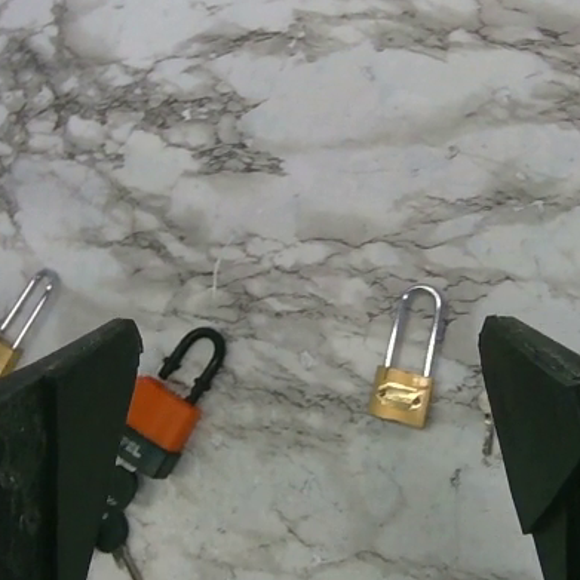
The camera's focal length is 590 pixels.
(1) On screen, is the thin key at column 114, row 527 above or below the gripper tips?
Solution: below
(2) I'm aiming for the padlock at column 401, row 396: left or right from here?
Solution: right
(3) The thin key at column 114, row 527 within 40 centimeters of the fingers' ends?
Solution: yes
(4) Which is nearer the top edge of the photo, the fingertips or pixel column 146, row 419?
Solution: the fingertips
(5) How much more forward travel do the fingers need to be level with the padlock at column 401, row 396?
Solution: 51 millimeters
